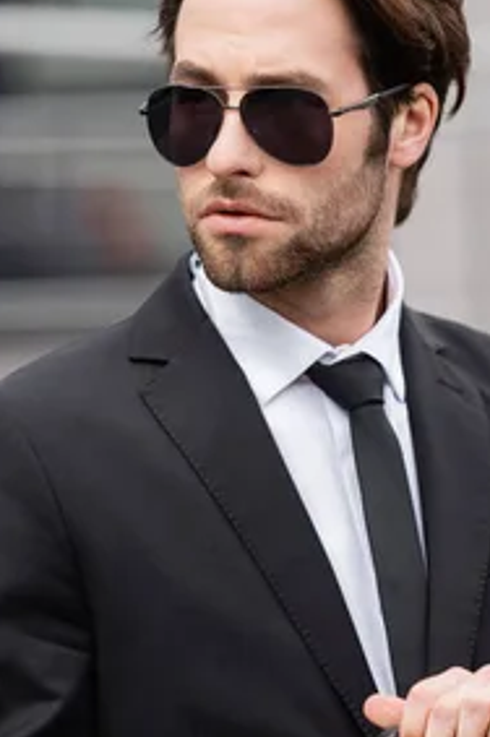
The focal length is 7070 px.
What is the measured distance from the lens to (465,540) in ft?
19.1

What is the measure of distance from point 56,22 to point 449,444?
8.80m

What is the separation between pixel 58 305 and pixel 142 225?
2.47m

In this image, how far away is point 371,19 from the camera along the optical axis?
5857 millimetres

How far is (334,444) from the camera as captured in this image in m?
5.89

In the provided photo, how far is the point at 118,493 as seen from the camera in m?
5.65

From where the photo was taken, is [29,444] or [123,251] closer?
[29,444]

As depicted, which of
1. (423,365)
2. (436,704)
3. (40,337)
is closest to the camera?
(436,704)

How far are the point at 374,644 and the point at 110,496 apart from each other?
27 cm

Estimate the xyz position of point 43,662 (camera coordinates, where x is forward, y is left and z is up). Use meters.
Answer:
(5.52, 0.16, -0.23)

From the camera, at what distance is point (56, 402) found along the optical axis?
572 cm

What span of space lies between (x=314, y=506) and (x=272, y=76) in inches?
14.3

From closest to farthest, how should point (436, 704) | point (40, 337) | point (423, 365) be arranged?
1. point (436, 704)
2. point (423, 365)
3. point (40, 337)

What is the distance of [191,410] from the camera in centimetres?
579

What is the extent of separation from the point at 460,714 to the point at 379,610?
23.8 inches

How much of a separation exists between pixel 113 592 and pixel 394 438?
1.25 feet

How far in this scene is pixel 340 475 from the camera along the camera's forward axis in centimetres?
586

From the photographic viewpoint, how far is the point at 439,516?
19.1ft

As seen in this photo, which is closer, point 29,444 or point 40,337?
point 29,444

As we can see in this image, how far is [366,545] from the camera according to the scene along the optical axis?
5.80 metres

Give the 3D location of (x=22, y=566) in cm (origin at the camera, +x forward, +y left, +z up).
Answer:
(554, 17, -16)

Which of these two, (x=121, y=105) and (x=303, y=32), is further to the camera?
(x=121, y=105)

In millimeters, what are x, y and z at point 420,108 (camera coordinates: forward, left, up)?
(6079, -151, 224)
